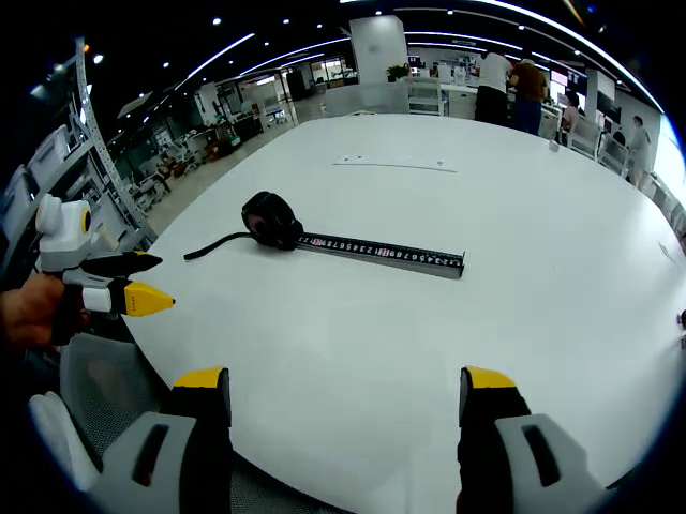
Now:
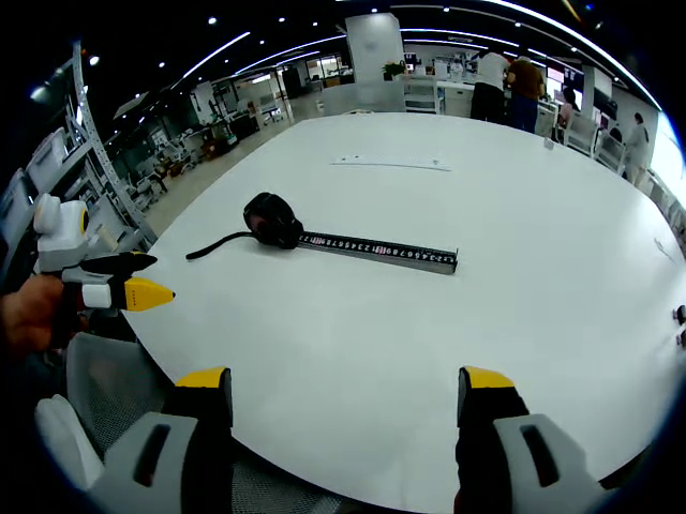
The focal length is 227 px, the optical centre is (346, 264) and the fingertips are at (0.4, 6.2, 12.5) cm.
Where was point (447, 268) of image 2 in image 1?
[453, 272]
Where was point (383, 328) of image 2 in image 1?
[384, 333]
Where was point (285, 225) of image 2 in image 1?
[284, 225]
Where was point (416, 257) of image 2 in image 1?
[421, 260]
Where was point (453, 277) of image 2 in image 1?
[459, 281]
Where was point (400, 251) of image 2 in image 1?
[404, 253]
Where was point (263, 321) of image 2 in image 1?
[260, 324]
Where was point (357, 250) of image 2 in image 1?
[359, 252]
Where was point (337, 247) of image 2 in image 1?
[338, 249]
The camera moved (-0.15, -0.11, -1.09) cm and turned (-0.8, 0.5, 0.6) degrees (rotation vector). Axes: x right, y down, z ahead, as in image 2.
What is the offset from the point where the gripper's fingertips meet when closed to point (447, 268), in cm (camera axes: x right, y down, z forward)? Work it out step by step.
In image 1: (453, 272)
Lens distortion: small
Corrected for the turn = (453, 272) rotated by (0.8, -0.5, -0.6) degrees = (451, 268)
Parallax in x = 451 - 447 = 4 px, too small to triangulate
Depth by eye: about 27.3 cm
Right of the camera: about 12.9 cm
Down from the camera: about 0.6 cm
Offset = (right, down, depth) - fingertips = (12.9, 0.6, 27.3) - (0.4, 6.2, 12.5) = (12.5, -5.6, 14.8) cm
If I closed now, would that point be between the fingertips? no
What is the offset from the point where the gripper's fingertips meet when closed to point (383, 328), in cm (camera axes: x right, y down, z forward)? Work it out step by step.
In image 1: (384, 333)
Lens distortion: small
Corrected for the turn = (384, 333) rotated by (0.8, -0.5, -0.6) degrees = (383, 329)
Parallax in y = 329 - 328 = 1 px, too small to triangulate
Depth by eye: about 24.6 cm
Right of the camera: about 4.1 cm
Down from the camera: about 7.2 cm
Offset = (right, down, depth) - fingertips = (4.1, 7.2, 24.6) - (0.4, 6.2, 12.5) = (3.7, 1.0, 12.1) cm
If I closed now, would that point be between the fingertips? no
